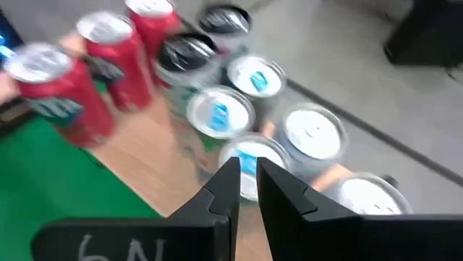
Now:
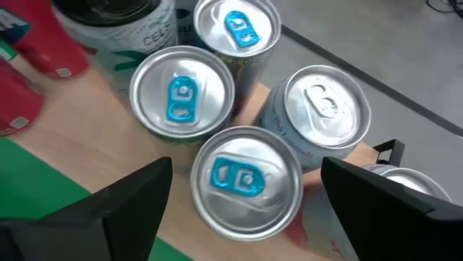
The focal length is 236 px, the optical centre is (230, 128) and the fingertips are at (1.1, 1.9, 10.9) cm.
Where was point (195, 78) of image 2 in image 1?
[229, 106]
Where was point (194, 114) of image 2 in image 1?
[226, 125]
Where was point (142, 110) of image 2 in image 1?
[195, 120]
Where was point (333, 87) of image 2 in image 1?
[319, 119]
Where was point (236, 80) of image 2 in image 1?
[256, 110]
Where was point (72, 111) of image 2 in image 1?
[132, 134]
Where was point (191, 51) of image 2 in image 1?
[228, 90]
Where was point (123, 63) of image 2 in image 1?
[186, 94]
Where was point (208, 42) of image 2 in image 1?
[238, 87]
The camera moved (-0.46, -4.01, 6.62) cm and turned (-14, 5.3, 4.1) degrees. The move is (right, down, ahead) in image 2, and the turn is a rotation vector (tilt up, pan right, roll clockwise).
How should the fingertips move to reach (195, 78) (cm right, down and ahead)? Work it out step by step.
Match in image 1: (229, 106)
Lens distortion: small
With the camera's turn undone = (229, 106) rotated by (14, -5.3, -4.1) degrees = (203, 46)
Shift in y = 46 - 78 = -32 px
Pixels from centre = 46 - 128 = -82 px
Depth = (focal length * move down - pixels from centre * move ahead) / shift = (236 * (-4.01) - (-82) * 6.62) / (-32) = (-946.36 - (-542.84)) / (-32) = -403.52 / (-32) = 12.6 cm
Right of the camera = (x - centre x) * depth / focal length = (195 - 230) * 12.6 / 236 = -1.9 cm
Down from the camera = (y - centre y) * depth / focal length = (78 - 128) * 12.6 / 236 = -2.7 cm
From the fingertips = (right, down, depth) - fingertips = (-1.9, -2.7, 12.6) - (1.1, 1.9, 10.9) = (-3.0, -4.6, 1.7) cm
Would closing now pinch that exact spot? no
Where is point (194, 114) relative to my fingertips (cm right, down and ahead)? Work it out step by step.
Match in image 1: (226, 125)
Lens distortion: small
With the camera's turn undone = (226, 125) rotated by (14, -5.3, -4.1) degrees = (201, 67)
Shift in y = 67 - 114 = -47 px
Pixels from centre = 67 - 128 = -61 px
Depth = (focal length * move down - pixels from centre * move ahead) / shift = (236 * (-4.01) - (-61) * 6.62) / (-47) = (-946.36 - (-403.82)) / (-47) = -542.54 / (-47) = 11.5 cm
Right of the camera = (x - centre x) * depth / focal length = (194 - 230) * 11.5 / 236 = -1.8 cm
Down from the camera = (y - centre y) * depth / focal length = (114 - 128) * 11.5 / 236 = -0.7 cm
From the fingertips = (right, down, depth) - fingertips = (-1.8, -0.7, 11.5) - (1.1, 1.9, 10.9) = (-2.9, -2.6, 0.6) cm
Would closing now pinch that exact spot? no
